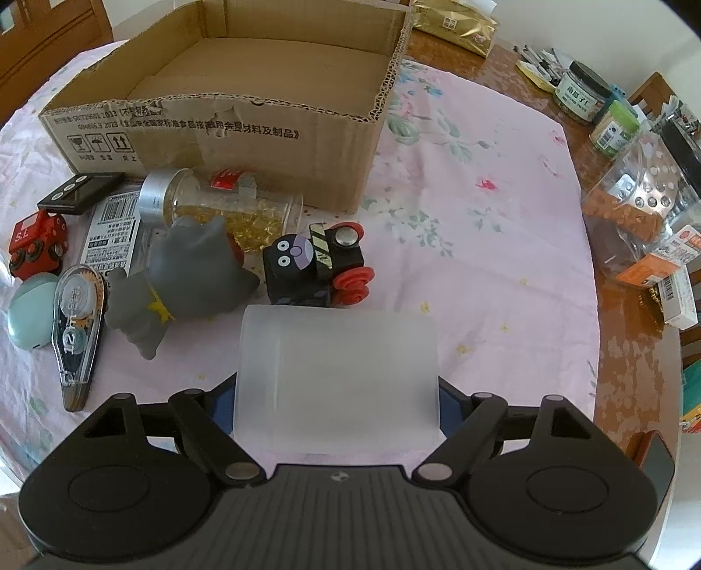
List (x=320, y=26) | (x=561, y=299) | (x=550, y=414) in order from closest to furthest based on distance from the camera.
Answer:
(x=550, y=414), (x=561, y=299), (x=320, y=26)

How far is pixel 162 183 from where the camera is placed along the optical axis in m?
0.155

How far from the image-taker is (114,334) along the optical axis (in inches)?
6.25

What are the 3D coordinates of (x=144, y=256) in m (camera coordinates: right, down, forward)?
(-0.122, -0.028, 0.178)

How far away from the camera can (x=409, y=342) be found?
0.124 m

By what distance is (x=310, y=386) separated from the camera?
0.376 ft

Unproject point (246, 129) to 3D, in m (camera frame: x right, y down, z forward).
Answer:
(-0.047, -0.087, 0.145)

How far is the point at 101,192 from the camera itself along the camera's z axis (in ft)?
0.583

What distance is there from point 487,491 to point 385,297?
0.144 meters

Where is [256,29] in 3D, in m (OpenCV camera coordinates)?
(-0.095, -0.314, 0.270)

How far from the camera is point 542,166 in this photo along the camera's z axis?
10.05 inches

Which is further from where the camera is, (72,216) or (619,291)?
(619,291)

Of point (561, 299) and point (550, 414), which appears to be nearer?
point (550, 414)

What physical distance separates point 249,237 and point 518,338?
173 mm

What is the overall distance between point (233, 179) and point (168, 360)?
0.103 meters

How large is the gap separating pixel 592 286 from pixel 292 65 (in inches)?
13.33

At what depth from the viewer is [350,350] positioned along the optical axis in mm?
121

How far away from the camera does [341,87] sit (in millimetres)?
241

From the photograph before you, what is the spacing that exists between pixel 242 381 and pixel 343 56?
1.087 feet

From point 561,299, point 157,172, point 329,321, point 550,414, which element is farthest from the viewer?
point 561,299

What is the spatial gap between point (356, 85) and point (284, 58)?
0.093 metres

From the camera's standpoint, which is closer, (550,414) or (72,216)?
(550,414)

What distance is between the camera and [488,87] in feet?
1.010
